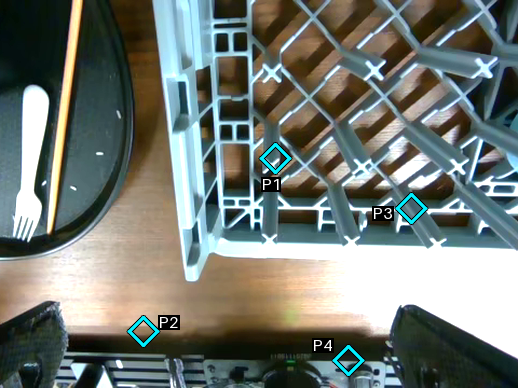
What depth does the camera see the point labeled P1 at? 218 millimeters
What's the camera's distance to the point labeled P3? 269 millimeters
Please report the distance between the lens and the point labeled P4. 383 millimeters
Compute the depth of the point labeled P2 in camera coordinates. 417 millimeters
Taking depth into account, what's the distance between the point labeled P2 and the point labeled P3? 334 millimeters
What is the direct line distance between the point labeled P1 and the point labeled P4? 273 millimeters
